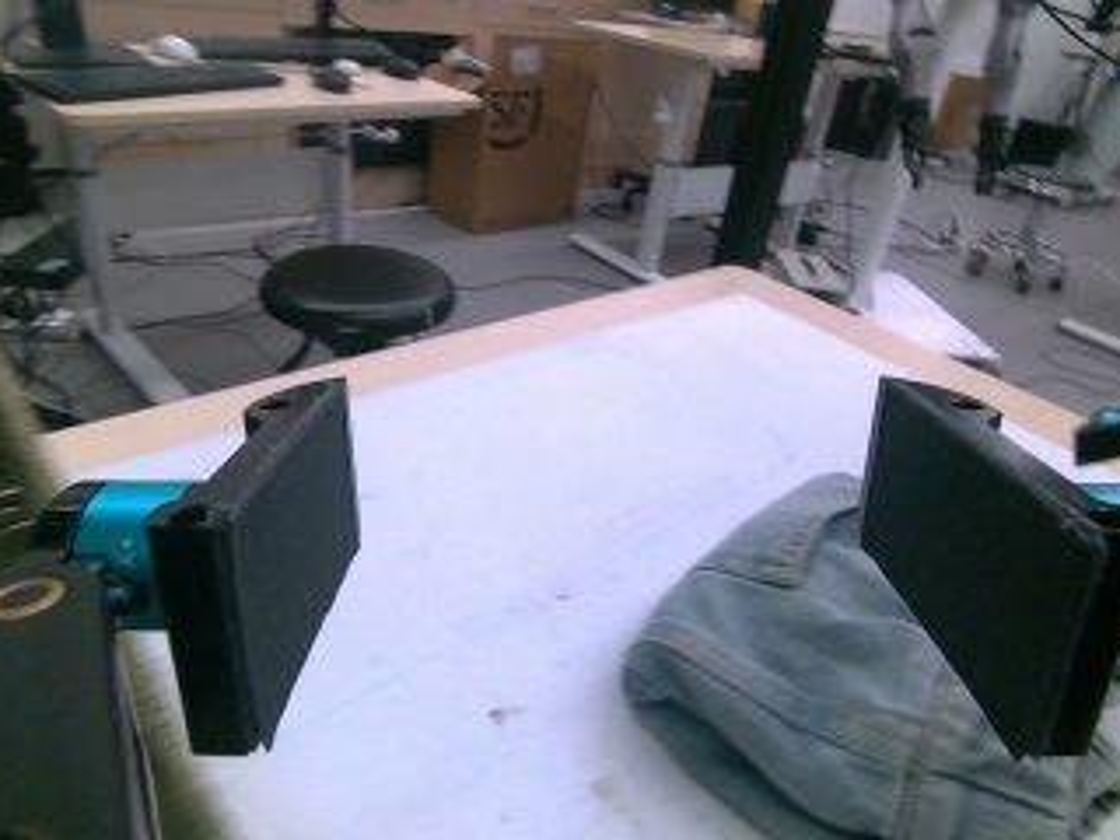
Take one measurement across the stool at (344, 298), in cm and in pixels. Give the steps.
True span ≈ 28.3 cm
Endpoints: (271, 317), (444, 273)
Span in the image = √((444 - 271)² + (317 - 273)²) = 179 px
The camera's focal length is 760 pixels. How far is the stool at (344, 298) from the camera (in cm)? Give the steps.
Distance from the camera = focal length × true span / span in the image = 760 × 28.3 / 179 = 120.2 cm
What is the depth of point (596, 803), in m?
0.287
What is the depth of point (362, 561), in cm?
37.7
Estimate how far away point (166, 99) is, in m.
1.268
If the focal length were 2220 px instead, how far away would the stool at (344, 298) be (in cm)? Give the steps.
Distance from the camera = focal length × true span / span in the image = 2220 × 28.3 / 179 = 351.0 cm
